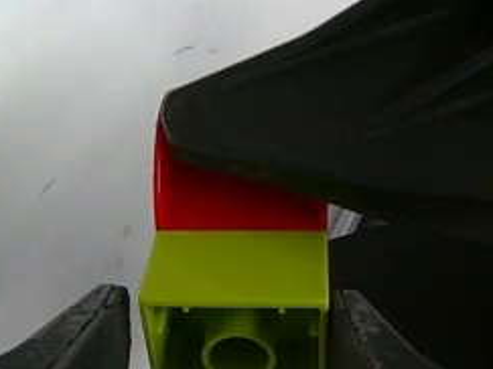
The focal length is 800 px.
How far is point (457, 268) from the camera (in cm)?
19.9
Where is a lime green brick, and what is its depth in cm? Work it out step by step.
Location: (232, 301)
Opposite edges: (145, 327), (325, 327)
Size in the image = 325 − 145 = 180 px
Physical size ≈ 3.1 cm
Depth = focal length × physical size / size in the image = 800 × 3.1 / 180 = 13.8 cm
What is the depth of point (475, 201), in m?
0.120
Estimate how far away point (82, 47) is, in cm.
36.3
